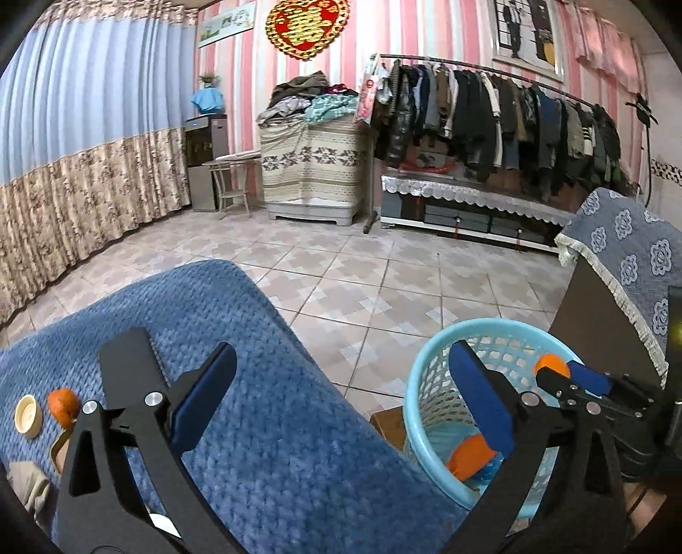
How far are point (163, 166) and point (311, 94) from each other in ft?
5.623

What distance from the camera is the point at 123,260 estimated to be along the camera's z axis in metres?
1.544

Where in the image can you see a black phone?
(128,366)

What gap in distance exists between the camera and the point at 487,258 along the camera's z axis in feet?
5.263

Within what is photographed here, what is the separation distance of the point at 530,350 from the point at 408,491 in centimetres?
25.9

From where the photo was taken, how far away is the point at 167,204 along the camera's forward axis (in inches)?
91.69

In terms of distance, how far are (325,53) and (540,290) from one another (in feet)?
8.222

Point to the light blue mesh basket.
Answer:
(431, 383)

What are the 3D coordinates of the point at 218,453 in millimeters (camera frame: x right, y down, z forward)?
(-99, 147, 157)

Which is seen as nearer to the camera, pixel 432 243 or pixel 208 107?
pixel 432 243

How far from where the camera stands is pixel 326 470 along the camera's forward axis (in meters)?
0.157

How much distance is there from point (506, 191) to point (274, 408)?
2.190m

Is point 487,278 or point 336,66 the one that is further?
point 336,66

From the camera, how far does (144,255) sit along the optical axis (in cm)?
161.4

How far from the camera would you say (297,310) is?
44.41 inches

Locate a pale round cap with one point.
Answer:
(29, 415)

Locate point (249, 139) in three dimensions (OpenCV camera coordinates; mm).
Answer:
(-941, -1341, 2349)

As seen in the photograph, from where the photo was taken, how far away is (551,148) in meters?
1.205

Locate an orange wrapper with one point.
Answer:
[469,458]

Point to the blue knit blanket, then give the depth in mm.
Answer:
[264,417], 194 mm

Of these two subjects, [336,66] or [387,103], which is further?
[336,66]

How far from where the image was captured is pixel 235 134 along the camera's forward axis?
7.712 ft
